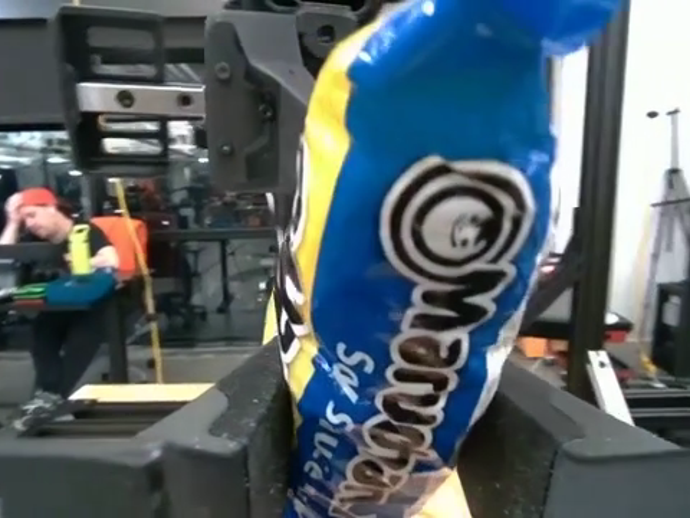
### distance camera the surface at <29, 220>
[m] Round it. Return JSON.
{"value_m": 2.2}

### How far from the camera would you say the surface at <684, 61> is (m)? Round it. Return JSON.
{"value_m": 2.6}

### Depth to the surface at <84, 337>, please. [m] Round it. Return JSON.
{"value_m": 2.2}

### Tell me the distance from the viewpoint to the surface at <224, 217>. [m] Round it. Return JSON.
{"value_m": 3.4}

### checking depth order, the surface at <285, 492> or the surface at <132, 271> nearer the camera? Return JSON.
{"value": "surface at <285, 492>"}

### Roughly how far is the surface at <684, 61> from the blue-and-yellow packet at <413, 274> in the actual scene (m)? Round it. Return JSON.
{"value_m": 3.3}

